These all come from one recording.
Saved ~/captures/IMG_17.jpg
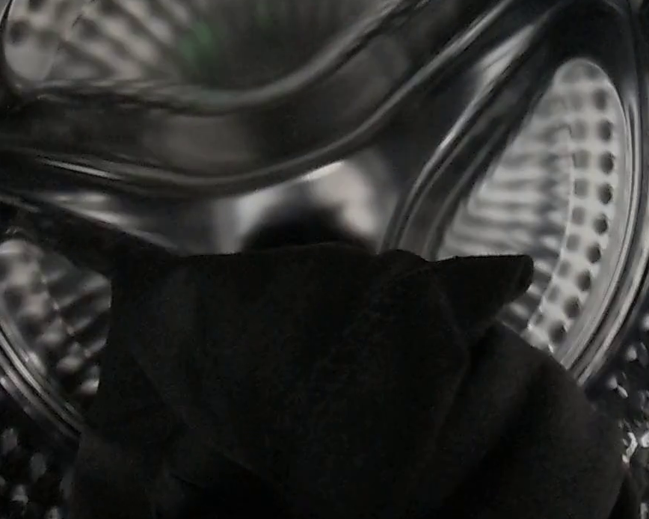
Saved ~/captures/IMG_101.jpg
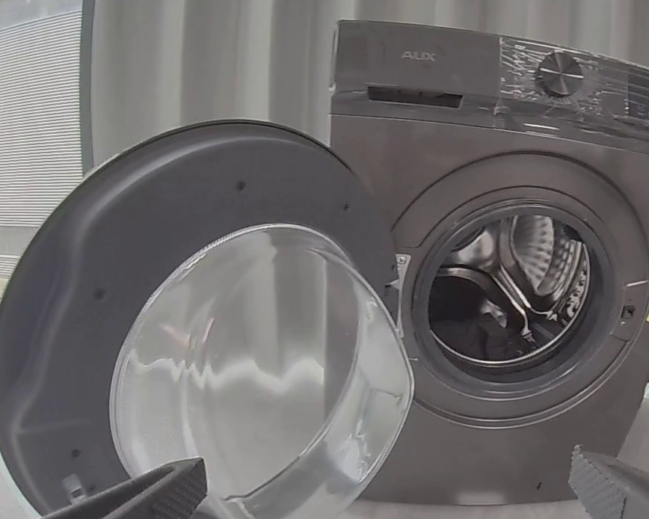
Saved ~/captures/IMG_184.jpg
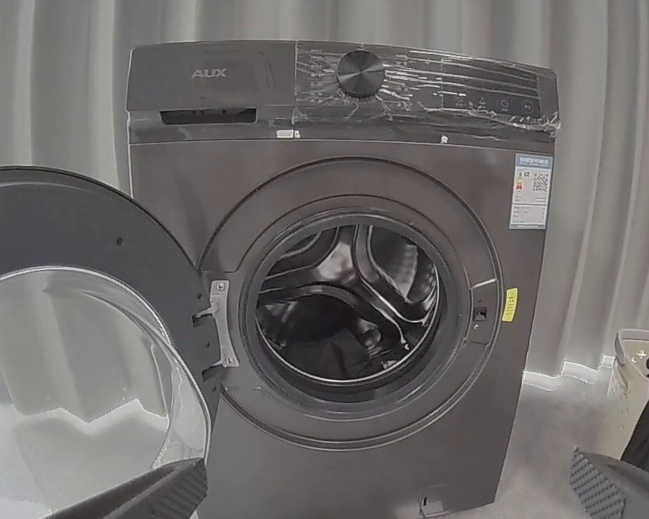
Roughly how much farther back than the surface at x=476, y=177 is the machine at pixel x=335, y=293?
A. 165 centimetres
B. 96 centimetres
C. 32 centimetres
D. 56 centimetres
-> C
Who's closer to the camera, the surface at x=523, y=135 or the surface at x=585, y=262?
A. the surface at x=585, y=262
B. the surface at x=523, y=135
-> B
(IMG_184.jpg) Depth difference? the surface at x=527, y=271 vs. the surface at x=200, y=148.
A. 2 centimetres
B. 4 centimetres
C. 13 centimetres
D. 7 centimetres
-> D
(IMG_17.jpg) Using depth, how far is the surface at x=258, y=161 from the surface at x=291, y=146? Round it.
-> 2 centimetres.
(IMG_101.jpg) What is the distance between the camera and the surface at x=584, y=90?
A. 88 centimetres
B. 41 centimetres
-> B
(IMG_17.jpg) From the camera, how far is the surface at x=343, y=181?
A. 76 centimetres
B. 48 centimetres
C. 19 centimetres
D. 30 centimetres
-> C
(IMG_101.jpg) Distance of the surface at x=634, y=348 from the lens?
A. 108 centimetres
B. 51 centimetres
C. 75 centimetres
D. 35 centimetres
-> B
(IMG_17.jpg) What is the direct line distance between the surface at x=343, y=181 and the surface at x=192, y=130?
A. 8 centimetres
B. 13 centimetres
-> A
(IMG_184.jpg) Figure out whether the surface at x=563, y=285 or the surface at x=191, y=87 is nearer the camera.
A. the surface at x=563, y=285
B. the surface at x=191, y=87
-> B
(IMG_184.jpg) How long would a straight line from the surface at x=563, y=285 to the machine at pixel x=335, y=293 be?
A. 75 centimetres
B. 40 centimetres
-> A
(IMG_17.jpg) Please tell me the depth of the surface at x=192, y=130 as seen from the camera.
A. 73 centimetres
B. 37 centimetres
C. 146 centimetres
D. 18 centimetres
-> D
